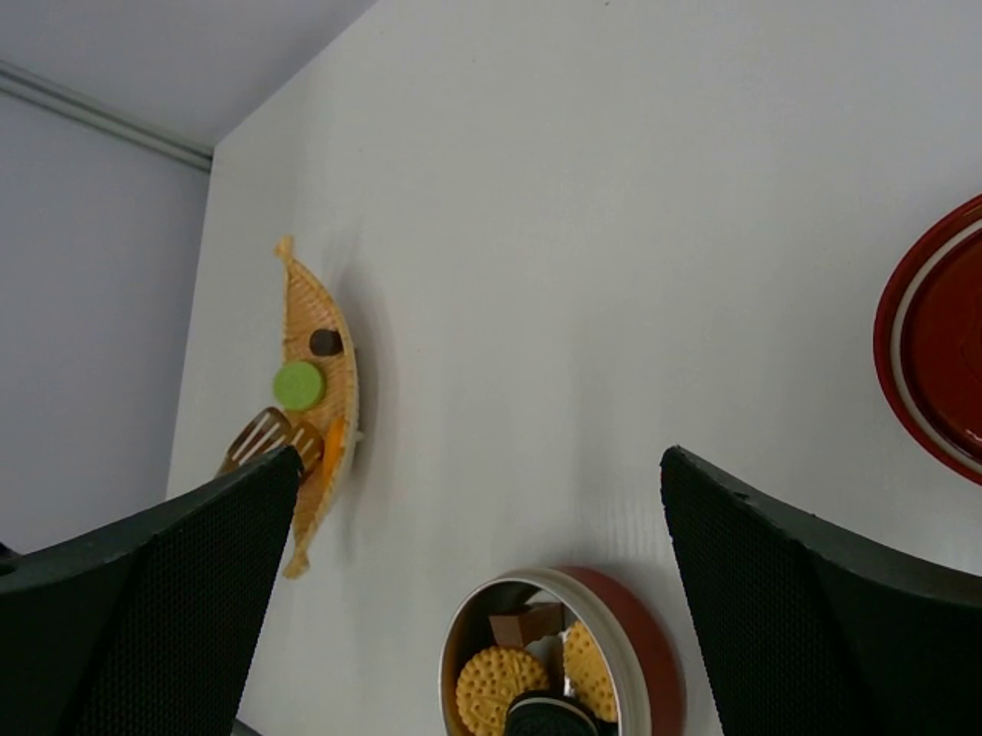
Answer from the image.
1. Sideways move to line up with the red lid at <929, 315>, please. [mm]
right 176mm
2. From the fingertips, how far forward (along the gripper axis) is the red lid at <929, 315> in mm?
~87mm
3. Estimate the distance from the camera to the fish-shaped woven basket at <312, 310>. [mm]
~531mm
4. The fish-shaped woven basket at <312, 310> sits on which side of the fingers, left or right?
left
